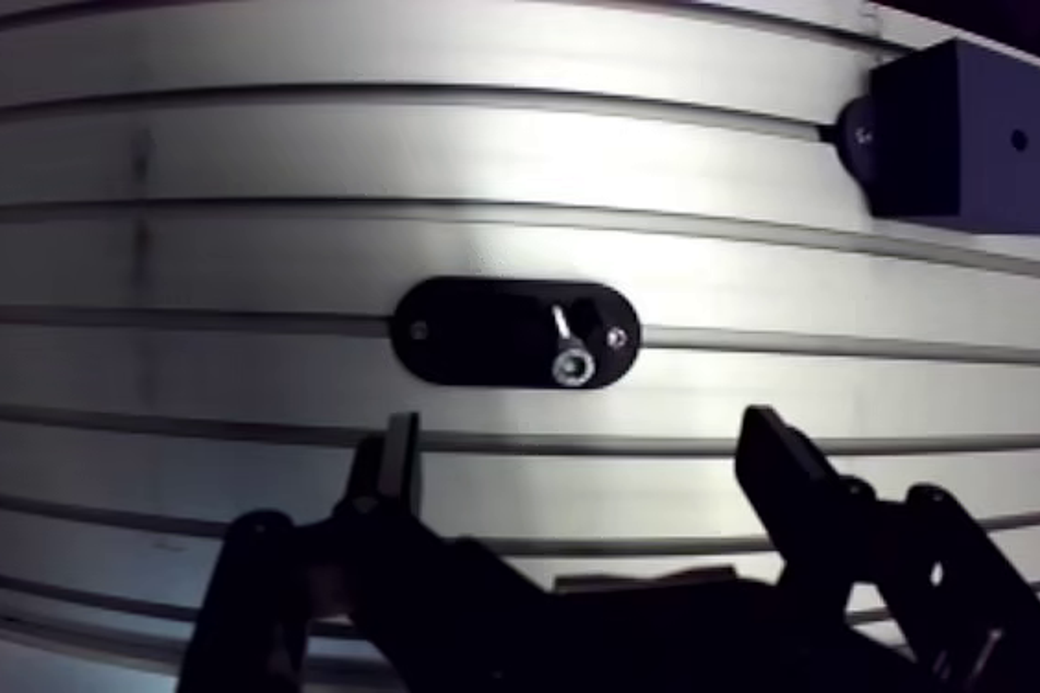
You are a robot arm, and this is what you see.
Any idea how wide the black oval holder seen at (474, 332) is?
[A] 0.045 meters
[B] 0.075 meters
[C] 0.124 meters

[A] 0.045 meters

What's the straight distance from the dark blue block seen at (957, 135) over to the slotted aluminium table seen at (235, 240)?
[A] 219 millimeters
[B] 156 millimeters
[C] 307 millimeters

[C] 307 millimeters

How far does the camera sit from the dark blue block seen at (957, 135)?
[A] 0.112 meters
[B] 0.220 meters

[B] 0.220 meters

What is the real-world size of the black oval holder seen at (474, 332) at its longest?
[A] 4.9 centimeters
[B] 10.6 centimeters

[B] 10.6 centimeters

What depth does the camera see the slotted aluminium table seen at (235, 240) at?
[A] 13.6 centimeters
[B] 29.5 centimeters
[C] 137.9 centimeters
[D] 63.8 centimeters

[B] 29.5 centimeters

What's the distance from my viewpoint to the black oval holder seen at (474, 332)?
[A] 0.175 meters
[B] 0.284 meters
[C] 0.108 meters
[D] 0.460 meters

[B] 0.284 meters

